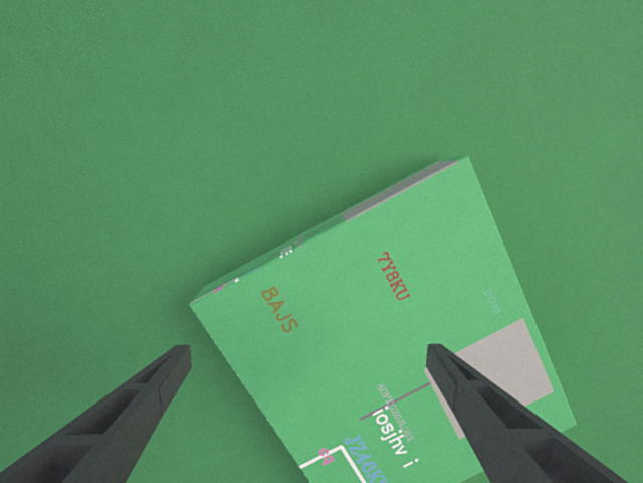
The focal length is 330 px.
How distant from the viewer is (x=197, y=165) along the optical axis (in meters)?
0.164

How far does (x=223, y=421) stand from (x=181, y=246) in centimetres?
10.9

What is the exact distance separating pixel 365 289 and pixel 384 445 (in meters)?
0.090

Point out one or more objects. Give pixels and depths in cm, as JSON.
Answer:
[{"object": "box", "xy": [372, 326], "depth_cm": 16.0}]

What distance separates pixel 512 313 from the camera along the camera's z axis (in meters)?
0.164

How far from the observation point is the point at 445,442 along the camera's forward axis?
0.177 meters

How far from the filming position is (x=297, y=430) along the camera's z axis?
0.554ft

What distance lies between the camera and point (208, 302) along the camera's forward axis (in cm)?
15.1

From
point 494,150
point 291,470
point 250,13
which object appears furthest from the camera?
point 291,470

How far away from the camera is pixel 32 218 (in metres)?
0.163

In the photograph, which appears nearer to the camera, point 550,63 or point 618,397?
point 550,63

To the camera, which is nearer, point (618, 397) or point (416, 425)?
point (416, 425)

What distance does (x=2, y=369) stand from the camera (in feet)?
0.585

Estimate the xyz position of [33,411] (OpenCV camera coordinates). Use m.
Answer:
(-0.163, 0.096, 0.185)

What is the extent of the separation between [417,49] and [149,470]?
28.1 cm

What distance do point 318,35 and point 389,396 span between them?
7.20 inches

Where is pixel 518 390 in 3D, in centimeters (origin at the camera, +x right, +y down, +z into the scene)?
(10.5, 8.0, 17.4)

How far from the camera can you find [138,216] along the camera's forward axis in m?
0.167
